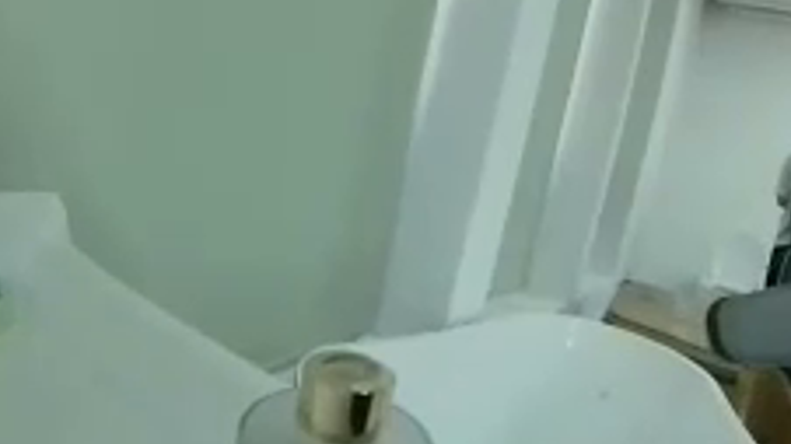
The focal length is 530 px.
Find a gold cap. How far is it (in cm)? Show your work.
Location: (344, 389)
Edge pixels: (299, 398), (390, 398)
Apparent size = 390 - 299 = 91 px
Physical size ≈ 2.8 cm
Distance from the camera = focal length * physical size / apparent size = 530 * 2.8 / 91 = 16.3 cm
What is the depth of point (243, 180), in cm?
79.3
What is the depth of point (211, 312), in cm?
80.3
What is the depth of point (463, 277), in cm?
119.7
